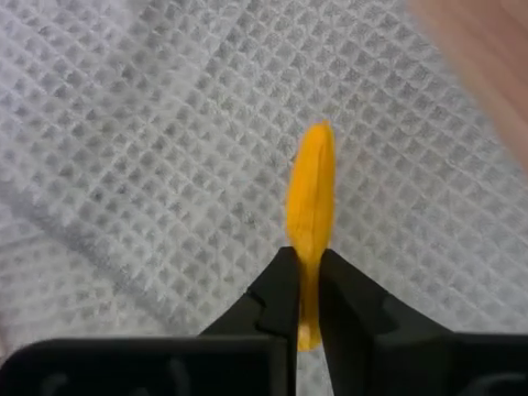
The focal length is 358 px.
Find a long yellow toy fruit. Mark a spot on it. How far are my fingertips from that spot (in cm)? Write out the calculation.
Where the fingertips would meet: at (305, 264), depth ≈ 11.0 cm
Long yellow toy fruit: at (310, 198), depth ≈ 10.5 cm
Ahead = object depth − fingertip depth = 10.5 − 11.0 = -0.5 cm
Right of the fingertips ≈ 0.1 cm
Down from the fingertips ≈ -2.0 cm
Distance = √(ahead² + right² + down²) = √((-0.5)² + 0.1² + (-2.0)²) = 2.1 cm
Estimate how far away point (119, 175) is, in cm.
14.1
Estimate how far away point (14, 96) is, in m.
0.137
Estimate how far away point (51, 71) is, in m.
0.138
